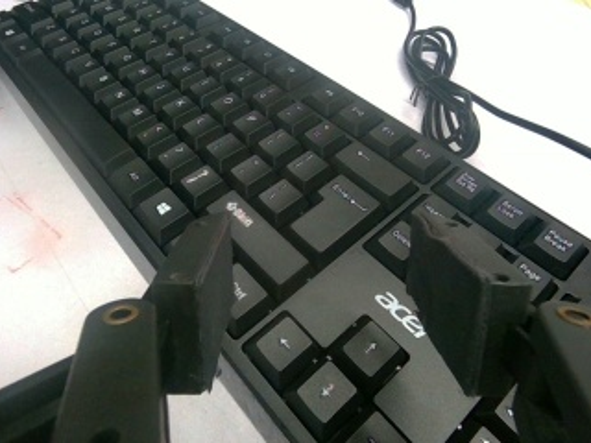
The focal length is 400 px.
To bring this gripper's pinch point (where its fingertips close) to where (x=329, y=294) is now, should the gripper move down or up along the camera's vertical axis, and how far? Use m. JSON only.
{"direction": "down", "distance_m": 0.019}

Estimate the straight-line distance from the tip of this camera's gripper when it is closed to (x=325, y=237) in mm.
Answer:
36

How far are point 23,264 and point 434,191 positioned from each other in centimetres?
17.3

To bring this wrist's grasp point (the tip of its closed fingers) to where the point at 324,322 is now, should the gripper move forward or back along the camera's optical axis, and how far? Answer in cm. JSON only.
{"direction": "forward", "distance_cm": 2.0}

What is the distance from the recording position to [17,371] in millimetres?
137

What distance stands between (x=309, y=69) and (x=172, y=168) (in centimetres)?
9.5

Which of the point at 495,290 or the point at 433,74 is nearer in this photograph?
the point at 495,290

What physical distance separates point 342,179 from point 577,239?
88 millimetres

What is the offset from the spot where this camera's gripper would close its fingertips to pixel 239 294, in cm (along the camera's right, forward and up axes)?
(-2.5, 2.3, -1.8)

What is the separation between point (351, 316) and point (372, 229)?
36 millimetres

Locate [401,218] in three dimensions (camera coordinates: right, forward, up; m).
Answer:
(0.041, 0.155, 0.001)

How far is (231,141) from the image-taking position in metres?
0.178

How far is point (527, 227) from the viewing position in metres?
0.152

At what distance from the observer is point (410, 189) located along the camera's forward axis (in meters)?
0.163

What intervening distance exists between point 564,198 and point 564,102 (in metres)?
0.079

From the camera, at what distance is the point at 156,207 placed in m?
0.158

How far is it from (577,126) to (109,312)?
0.251 m

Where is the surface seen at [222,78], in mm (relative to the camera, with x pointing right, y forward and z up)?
(-38, 209, 75)

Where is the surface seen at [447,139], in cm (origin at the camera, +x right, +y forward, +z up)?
(7.3, 19.4, 3.9)

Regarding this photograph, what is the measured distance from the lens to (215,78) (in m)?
0.214

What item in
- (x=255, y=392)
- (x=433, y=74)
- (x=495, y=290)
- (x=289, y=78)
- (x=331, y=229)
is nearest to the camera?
(x=495, y=290)

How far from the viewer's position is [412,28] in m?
0.277

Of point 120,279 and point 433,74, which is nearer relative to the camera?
point 120,279

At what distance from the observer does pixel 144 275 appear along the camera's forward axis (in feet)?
0.526

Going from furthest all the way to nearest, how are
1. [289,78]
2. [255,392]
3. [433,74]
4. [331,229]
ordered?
[433,74] → [289,78] → [331,229] → [255,392]

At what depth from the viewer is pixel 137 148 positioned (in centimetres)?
18.3

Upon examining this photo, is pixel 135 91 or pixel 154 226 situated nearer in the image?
pixel 154 226
